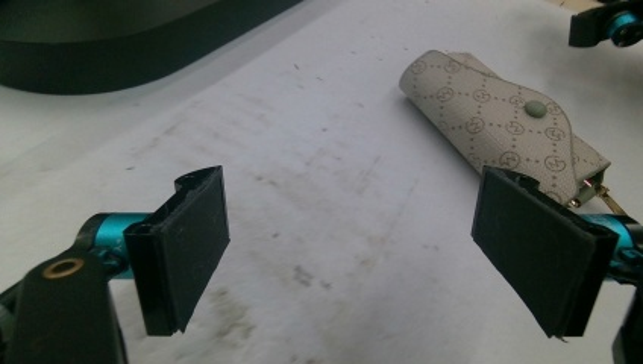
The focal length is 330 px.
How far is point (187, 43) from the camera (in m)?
0.190
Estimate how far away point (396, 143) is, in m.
0.183
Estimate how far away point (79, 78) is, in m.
0.167
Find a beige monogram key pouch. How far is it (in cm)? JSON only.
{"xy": [501, 122], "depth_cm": 16.2}
